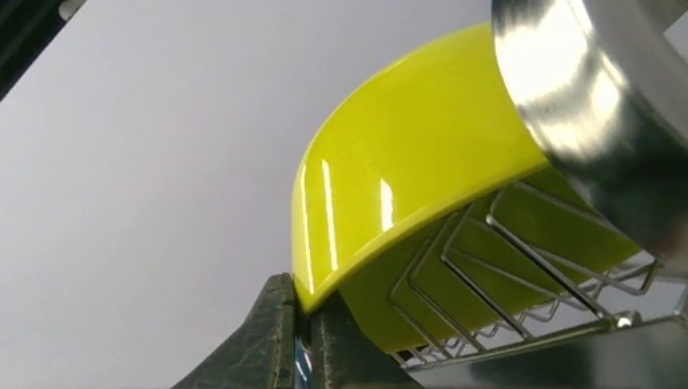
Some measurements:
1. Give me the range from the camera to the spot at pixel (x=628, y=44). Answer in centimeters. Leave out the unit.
7.2
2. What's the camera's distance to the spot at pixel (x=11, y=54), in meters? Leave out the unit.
2.169
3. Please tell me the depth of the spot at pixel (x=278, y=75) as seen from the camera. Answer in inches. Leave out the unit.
30.4
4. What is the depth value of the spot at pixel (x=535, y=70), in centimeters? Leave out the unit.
8.4
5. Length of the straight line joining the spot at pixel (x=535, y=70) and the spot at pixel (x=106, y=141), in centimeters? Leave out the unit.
73.5
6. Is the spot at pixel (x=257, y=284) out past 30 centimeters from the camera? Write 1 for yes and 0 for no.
1
